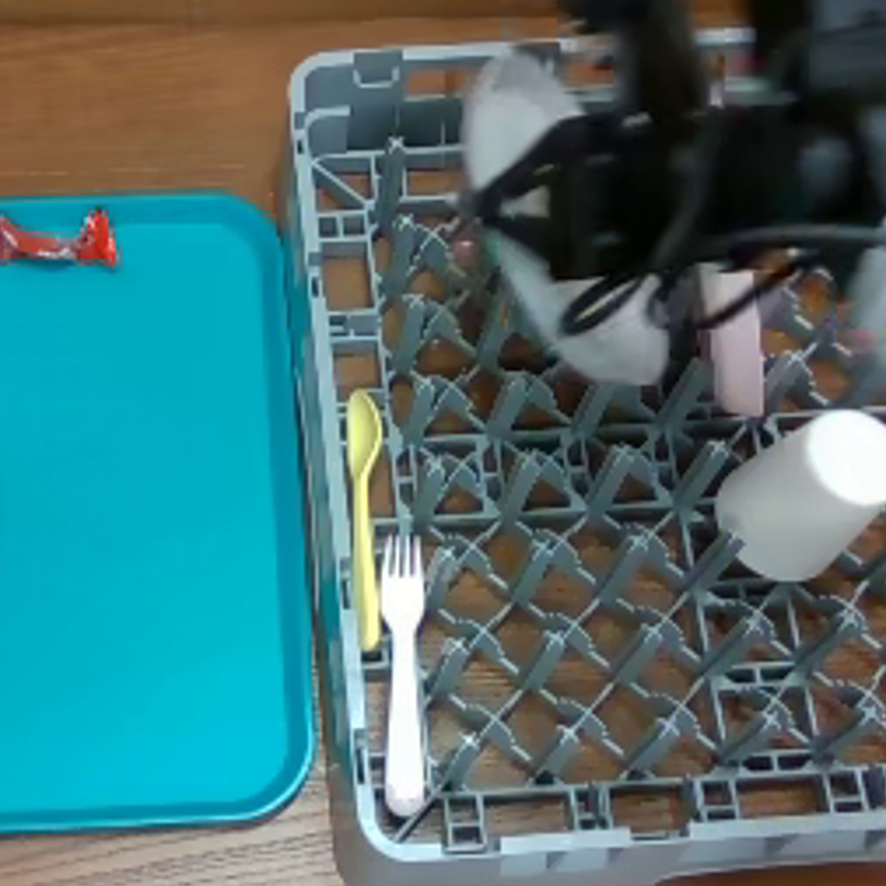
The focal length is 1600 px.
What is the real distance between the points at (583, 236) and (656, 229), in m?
0.031
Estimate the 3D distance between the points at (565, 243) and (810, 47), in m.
0.127
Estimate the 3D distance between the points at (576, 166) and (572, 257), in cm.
3.7
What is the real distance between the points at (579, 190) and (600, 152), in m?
0.020
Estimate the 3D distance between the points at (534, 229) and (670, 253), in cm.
8.0
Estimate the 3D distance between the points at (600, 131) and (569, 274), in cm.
5.9
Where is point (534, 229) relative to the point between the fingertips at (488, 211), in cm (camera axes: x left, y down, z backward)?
-1.6, 1.4, 2.8
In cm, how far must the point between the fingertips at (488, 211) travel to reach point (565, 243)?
10.2
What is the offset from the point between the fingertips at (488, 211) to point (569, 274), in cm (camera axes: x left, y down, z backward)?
-1.8, 4.7, 9.2
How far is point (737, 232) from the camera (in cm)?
63.9
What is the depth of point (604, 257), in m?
0.669
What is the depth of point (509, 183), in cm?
73.9
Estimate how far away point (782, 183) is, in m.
0.559
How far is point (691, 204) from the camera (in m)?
0.645
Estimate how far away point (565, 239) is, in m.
0.670
